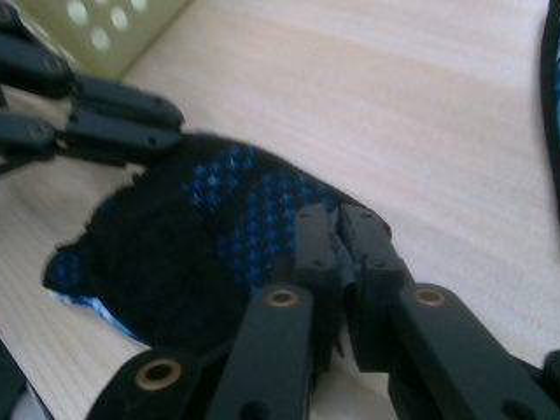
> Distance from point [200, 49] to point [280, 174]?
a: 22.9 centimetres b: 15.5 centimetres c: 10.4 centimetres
c: 10.4 centimetres
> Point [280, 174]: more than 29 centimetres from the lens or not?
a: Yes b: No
b: No
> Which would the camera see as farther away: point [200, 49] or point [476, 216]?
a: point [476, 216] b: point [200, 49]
b: point [200, 49]
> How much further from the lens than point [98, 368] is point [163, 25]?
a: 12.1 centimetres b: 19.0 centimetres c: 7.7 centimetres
c: 7.7 centimetres
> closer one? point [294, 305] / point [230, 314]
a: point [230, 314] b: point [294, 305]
b: point [294, 305]
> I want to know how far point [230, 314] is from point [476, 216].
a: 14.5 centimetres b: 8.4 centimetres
b: 8.4 centimetres
